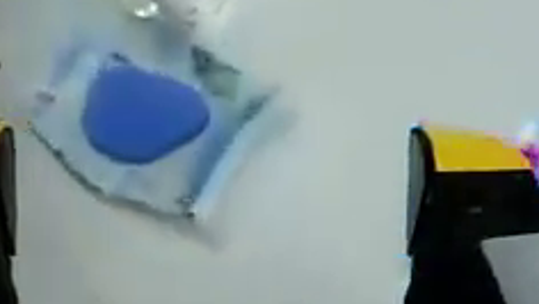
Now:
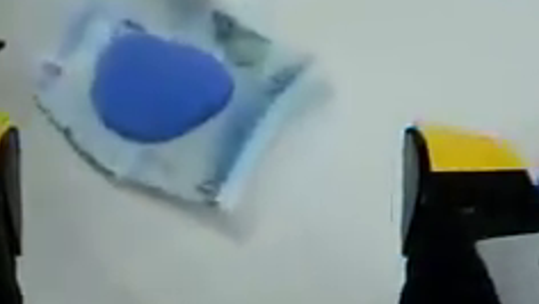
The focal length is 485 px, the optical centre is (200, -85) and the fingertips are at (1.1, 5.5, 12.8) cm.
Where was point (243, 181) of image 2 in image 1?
[215, 196]
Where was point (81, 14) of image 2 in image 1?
[70, 48]
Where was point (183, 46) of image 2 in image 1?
[165, 78]
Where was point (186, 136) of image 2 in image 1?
[166, 157]
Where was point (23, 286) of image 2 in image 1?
[18, 287]
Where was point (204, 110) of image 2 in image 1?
[183, 135]
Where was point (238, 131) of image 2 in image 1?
[211, 153]
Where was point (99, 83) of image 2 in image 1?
[89, 110]
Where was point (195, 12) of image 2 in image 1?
[176, 48]
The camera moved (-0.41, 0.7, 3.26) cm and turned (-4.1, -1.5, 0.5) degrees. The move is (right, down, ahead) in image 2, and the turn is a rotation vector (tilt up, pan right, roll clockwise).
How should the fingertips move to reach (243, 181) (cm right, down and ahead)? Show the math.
In image 1: (215, 196)
Lens distortion: too large to triangulate
Depth ≈ 23.1 cm
Right of the camera ≈ 2.3 cm
Down from the camera ≈ 14.3 cm
Offset = (right, down, depth) − fingertips = (2.3, 14.3, 23.1) − (1.1, 5.5, 12.8) = (1.2, 8.8, 10.3) cm
Would the fingertips close on that exact spot? no
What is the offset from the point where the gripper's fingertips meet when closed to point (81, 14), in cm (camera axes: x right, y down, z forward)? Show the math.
In image 1: (70, 48)
Lens distortion: small
Corrected for the turn = (70, 48) rotated by (4.1, 1.5, -0.5) degrees = (87, 12)
Shift in x = 87 − 81 = 6 px, too small to triangulate
Depth ≈ 37.0 cm
Right of the camera ≈ -9.5 cm
Down from the camera ≈ 7.8 cm
Offset = (right, down, depth) − fingertips = (-9.5, 7.8, 37.0) − (1.1, 5.5, 12.8) = (-10.6, 2.3, 24.2) cm
Would the fingertips close on that exact spot? no
